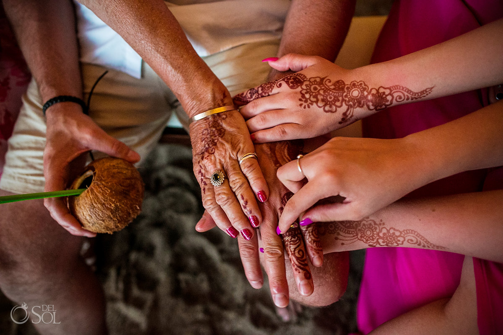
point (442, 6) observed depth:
18.4 inches
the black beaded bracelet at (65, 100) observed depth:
19.0 inches
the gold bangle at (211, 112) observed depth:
17.6 inches
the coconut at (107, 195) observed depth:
15.6 inches
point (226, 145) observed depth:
16.9 inches
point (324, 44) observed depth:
19.7 inches
